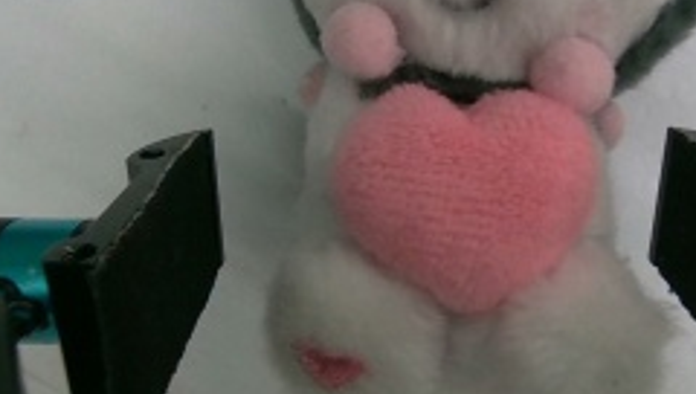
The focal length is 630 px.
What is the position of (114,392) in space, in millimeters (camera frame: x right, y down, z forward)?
(-24, 20, 67)

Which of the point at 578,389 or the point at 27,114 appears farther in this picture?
the point at 27,114

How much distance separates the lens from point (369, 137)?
7.1cm

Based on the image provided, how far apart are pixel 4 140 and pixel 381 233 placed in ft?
0.294

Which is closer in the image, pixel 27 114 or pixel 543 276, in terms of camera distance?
pixel 543 276

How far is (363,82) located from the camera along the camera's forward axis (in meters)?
0.077

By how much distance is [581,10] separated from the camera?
0.226 feet

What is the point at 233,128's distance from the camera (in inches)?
4.78

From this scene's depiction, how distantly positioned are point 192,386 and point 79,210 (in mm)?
40

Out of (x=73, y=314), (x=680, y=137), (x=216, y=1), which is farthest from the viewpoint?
(x=216, y=1)

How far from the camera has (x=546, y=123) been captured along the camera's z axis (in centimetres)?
6.7

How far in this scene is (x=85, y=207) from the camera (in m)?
0.124

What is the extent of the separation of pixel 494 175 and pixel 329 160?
0.066ft

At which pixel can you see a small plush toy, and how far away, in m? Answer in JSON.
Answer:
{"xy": [465, 44], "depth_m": 0.072}

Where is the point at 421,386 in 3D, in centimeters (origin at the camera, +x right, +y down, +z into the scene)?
(0.9, 2.2, 7.4)

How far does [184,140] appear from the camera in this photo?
0.301ft

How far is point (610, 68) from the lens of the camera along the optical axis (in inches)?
2.77
